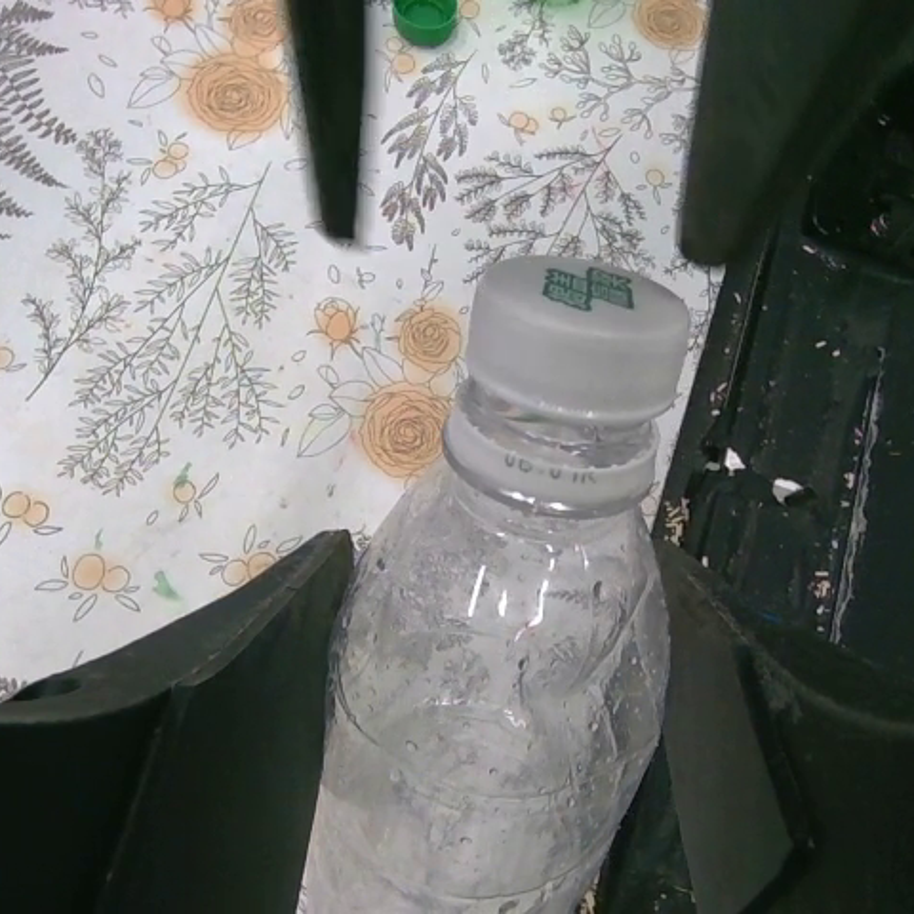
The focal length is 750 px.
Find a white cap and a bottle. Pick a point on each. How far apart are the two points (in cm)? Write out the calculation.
White cap: at (572, 337), depth ≈ 9.1 cm
Bottle: at (501, 667), depth ≈ 10.7 cm
Offset across the image ≈ 4.5 cm
Depth offset = 10.7 - 9.1 = 1.6 cm
Total distance = √(offset across the image² + depth offset²) = √(4.5² + 1.6²) = 4.8 cm
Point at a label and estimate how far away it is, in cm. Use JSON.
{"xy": [572, 290], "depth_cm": 9.8}
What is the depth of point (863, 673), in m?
0.083
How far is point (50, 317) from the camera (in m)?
0.289
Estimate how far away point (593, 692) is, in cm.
11.1
